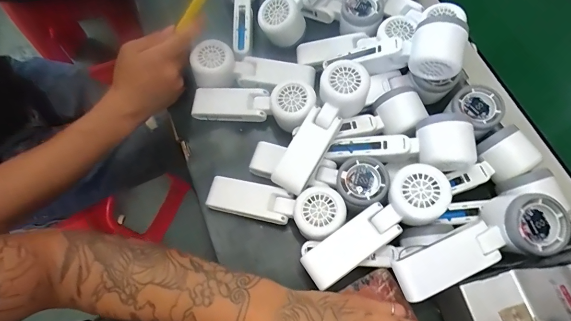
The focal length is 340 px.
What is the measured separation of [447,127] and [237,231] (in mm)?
268

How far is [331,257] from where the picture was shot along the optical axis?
13.33 inches

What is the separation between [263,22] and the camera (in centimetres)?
47.0

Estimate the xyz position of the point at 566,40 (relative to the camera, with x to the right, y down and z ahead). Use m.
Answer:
(0.471, -0.203, 0.564)

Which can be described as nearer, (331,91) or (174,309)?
(174,309)

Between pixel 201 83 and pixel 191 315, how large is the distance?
0.286 metres

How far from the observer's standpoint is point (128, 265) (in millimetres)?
327

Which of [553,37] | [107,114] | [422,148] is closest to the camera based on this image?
[422,148]

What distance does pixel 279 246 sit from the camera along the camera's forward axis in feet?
1.324

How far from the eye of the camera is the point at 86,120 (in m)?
0.440

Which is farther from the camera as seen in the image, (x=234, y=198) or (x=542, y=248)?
(x=234, y=198)

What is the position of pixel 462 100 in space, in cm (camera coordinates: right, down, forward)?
(21.7, -7.3, 41.2)

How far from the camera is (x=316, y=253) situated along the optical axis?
0.344m

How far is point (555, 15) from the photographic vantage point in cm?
55.7

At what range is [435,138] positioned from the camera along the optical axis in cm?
36.1

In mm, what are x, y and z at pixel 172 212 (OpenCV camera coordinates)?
(-385, 175, 1139)

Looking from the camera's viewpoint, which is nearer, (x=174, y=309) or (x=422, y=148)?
(x=174, y=309)

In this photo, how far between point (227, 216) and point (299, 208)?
101 millimetres

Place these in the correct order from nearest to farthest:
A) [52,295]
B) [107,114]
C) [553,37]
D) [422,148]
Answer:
1. [52,295]
2. [422,148]
3. [107,114]
4. [553,37]

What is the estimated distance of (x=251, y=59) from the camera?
46.7 centimetres

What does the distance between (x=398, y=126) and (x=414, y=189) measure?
11.6 cm

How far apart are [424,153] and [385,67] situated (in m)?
0.128

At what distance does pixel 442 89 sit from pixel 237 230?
0.314 m
